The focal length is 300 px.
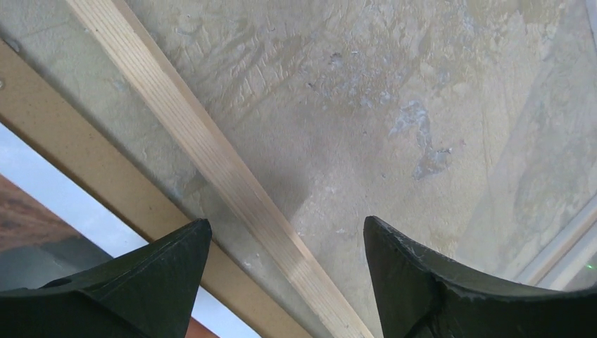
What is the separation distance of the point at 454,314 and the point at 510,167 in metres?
0.225

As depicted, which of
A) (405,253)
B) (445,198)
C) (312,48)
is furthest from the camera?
(445,198)

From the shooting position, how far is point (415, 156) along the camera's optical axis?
20.7cm

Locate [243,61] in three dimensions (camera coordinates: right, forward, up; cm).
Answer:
(-3.1, 16.0, 5.9)

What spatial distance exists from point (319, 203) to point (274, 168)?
3.7 cm

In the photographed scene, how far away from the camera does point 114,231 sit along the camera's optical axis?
14.7 cm

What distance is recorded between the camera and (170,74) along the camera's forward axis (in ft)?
0.472

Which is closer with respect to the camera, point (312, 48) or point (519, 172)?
point (312, 48)

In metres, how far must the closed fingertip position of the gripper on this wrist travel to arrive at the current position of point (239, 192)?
0.035

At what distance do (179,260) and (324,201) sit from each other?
0.329 ft

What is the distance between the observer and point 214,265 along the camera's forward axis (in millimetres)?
169

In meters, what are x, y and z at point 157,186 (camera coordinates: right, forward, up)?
(-0.075, 0.155, -0.007)

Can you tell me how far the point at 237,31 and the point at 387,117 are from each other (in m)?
0.104

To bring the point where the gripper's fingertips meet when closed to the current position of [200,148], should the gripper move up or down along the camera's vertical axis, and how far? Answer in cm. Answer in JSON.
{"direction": "up", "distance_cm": 3.7}

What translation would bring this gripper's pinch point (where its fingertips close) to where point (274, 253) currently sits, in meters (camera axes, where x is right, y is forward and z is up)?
(-0.009, 0.029, -0.023)

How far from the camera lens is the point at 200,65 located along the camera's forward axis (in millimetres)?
154

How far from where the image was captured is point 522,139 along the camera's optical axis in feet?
0.789

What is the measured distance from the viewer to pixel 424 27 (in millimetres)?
195

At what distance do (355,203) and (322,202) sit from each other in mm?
24

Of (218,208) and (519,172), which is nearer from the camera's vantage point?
(218,208)

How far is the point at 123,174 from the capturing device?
14.7cm

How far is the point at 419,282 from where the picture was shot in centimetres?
8.2

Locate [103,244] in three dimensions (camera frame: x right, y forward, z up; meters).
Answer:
(-0.097, 0.146, -0.035)

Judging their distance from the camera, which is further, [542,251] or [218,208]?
[542,251]

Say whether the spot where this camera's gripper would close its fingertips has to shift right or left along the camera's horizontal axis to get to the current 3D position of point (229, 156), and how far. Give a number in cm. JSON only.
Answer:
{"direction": "left", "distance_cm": 3.1}

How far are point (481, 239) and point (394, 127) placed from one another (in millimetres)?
125

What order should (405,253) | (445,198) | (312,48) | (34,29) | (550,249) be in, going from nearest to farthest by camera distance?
(405,253), (34,29), (312,48), (445,198), (550,249)
